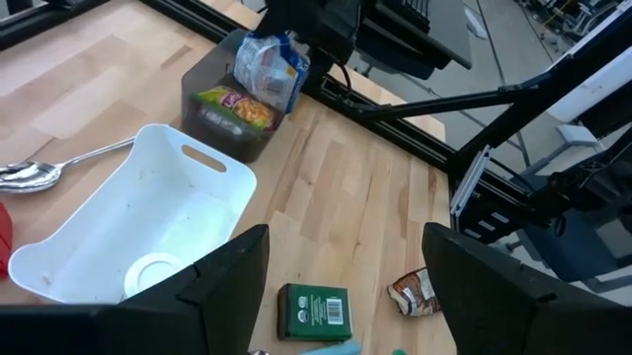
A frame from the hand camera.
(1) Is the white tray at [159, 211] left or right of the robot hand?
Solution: Left
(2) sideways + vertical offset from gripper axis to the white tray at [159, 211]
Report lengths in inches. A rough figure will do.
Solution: Left by 8 in, down by 4 in
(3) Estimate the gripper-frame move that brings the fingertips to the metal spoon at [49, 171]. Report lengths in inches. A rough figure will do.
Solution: Left by 12 in, down by 2 in, forward by 9 in
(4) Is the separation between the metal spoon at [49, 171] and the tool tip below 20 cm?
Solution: No
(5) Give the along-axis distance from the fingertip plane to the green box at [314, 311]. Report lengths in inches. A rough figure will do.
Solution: 8 in
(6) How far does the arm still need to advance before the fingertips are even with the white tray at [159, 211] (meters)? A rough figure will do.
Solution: 0.24 m
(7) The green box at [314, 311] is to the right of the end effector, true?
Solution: No
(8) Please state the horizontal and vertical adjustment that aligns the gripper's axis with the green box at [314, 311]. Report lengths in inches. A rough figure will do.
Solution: Left by 1 in, down by 8 in
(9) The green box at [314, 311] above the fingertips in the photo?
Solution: No
